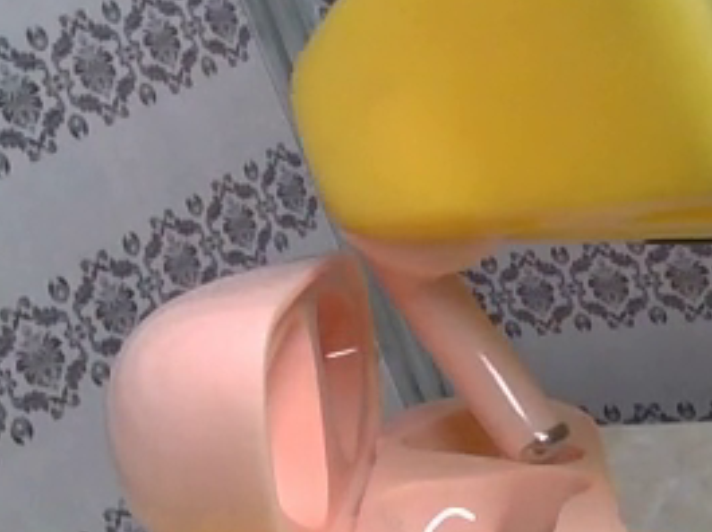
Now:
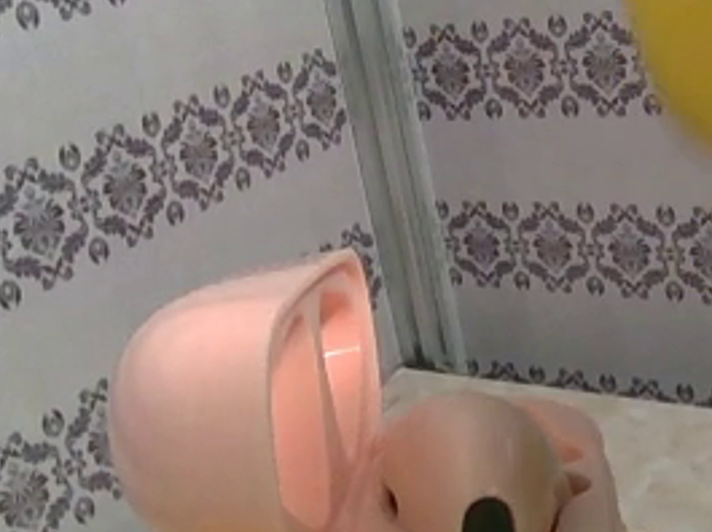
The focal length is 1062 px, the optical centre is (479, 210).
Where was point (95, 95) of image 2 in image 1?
[74, 226]
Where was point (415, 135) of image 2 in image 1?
hidden
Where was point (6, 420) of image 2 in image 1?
out of view
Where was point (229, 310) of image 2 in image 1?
on the gripper
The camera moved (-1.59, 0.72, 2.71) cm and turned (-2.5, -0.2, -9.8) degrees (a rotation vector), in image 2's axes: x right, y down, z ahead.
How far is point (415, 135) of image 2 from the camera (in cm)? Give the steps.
Same point in image 1: hidden, so can't triangulate
Depth by eye ~ 78.3 cm
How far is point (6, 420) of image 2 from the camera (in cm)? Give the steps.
Same point in image 1: out of view, so can't triangulate
Depth by eye ~ 54.9 cm
